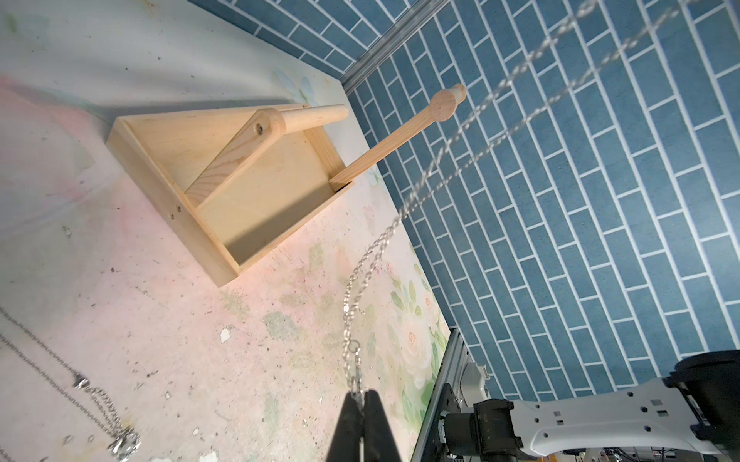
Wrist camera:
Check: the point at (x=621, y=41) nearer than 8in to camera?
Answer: No
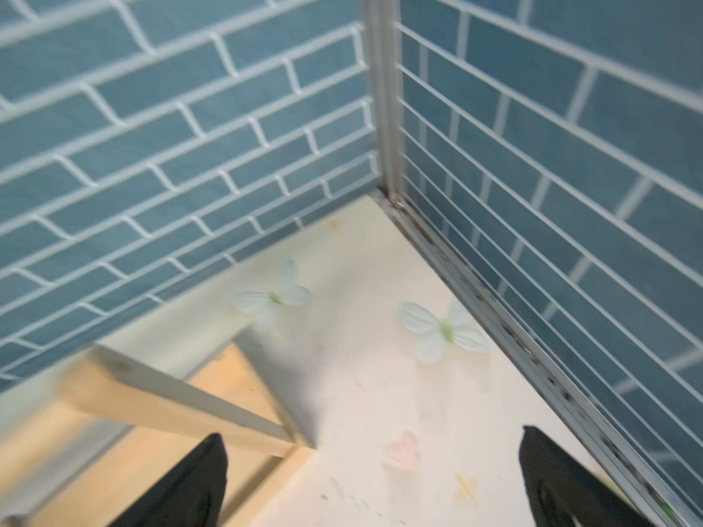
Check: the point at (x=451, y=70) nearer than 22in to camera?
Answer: Yes
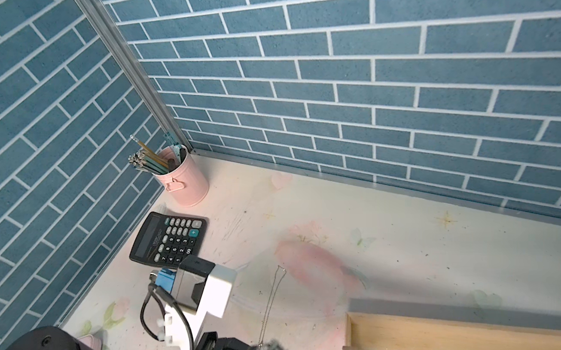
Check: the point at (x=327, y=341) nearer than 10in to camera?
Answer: No
